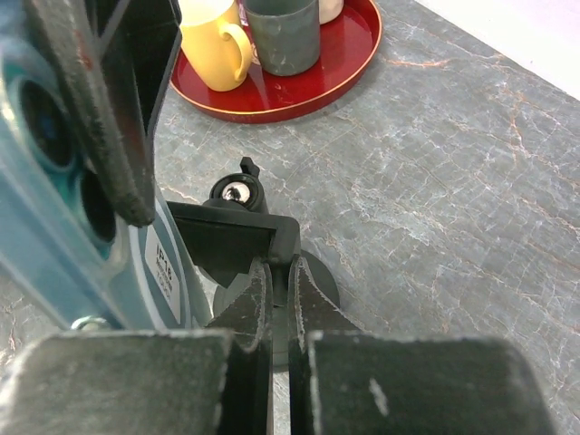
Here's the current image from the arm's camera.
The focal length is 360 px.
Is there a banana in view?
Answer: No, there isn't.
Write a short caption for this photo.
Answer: Gripper near a stand on a marbled surface
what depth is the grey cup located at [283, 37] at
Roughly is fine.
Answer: 41 cm
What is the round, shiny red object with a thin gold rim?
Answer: It is a tray.
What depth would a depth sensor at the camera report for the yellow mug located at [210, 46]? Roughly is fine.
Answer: 40 cm
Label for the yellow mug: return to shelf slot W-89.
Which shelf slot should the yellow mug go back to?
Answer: W-89
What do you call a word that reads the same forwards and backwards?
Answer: A palindrome
